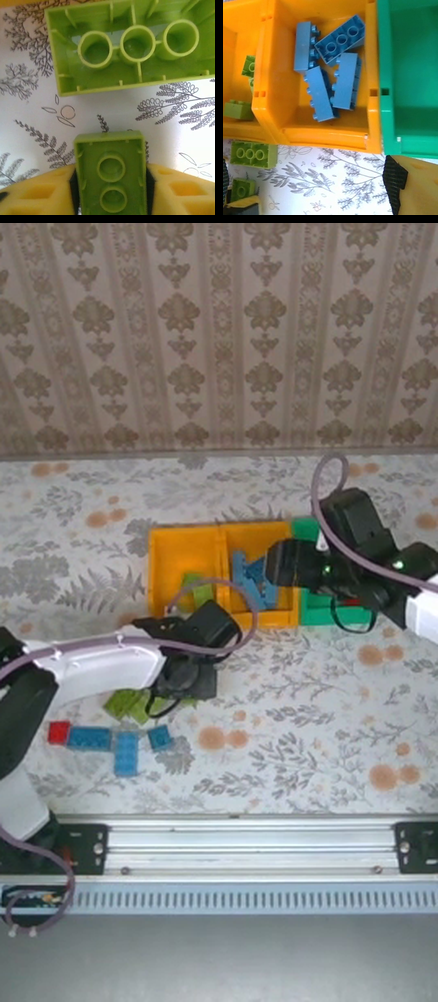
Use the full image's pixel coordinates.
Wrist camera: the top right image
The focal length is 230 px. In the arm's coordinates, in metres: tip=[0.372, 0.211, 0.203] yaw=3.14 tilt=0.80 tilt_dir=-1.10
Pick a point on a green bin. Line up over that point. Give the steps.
Green bin: pixel (411, 70)
Spot straight below the gripper: (368, 149)
Error right in the image ≈ 0.051 m
Error up in the image ≈ 0.084 m
Image right, in the arm's axes = (cos(yaw), sin(yaw)) = (cos(3.14), sin(3.14)) = (-1.000, 0.002)
Image up, in the arm's axes = (-sin(yaw), cos(yaw)) = (-0.002, -1.000)
Move = error right · image right + error up · image up = 0.051 · (-1.000, 0.002) + 0.084 · (-0.002, -1.000) = (-0.051, -0.084) m
New position = tip + move = (0.372, 0.211) + (-0.051, -0.084) = (0.321, 0.127) m
Distance to move = √((-0.051)² + (-0.084)²) = 0.098 m
Lined up already (within 0.02 m)? 0.098 ≥ 0.02, so no
